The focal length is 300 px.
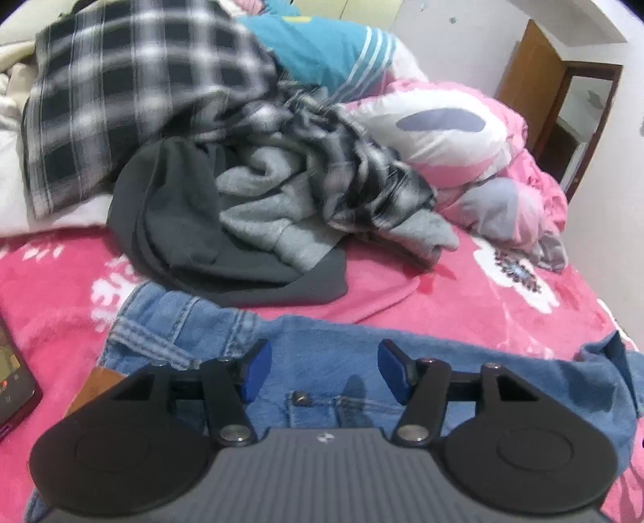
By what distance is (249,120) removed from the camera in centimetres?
26.6

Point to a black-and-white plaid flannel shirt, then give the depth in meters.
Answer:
(133, 101), 0.183 meters

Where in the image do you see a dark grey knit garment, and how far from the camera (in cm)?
[181,225], 21.1 cm

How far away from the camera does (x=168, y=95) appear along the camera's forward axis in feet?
0.67

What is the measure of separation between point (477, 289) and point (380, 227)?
185 millimetres

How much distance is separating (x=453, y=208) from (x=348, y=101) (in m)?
0.29

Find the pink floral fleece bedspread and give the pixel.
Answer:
(463, 294)

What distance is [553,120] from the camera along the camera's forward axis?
6.676ft

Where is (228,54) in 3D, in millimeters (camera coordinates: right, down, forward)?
(-104, -239, 248)

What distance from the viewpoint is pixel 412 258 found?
0.36 metres

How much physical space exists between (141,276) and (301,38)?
18.25 inches

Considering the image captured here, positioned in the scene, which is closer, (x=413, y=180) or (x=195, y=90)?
(x=195, y=90)

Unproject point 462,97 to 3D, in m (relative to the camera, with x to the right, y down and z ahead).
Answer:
(0.294, -0.375, 0.502)

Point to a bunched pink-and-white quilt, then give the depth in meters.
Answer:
[463,133], 0.470 meters

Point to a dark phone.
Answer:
(16, 382)

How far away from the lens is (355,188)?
29.3 cm

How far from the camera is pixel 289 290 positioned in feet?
0.76

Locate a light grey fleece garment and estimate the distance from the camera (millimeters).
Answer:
[266, 213], 270 millimeters

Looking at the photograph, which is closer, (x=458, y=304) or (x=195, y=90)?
(x=195, y=90)

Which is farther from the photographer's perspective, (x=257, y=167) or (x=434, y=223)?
(x=434, y=223)

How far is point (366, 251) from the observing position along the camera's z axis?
34.7 centimetres

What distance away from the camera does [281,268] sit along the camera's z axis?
24.9 centimetres

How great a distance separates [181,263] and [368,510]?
0.599 ft
